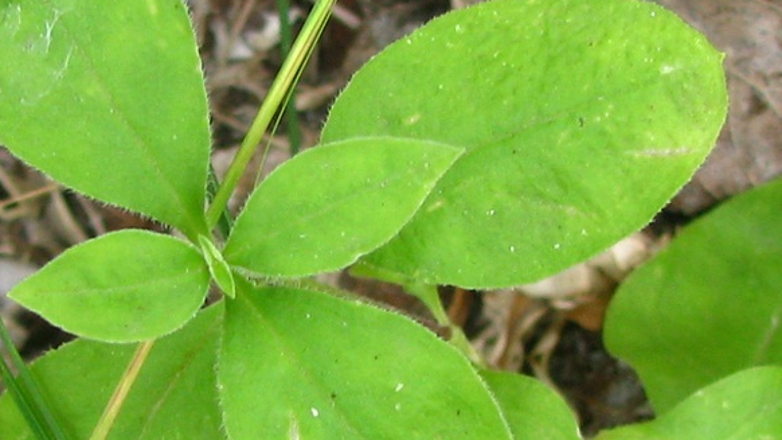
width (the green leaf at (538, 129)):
2.7 centimeters
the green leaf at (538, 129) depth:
17.6 centimeters
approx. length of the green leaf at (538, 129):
4.1 centimeters
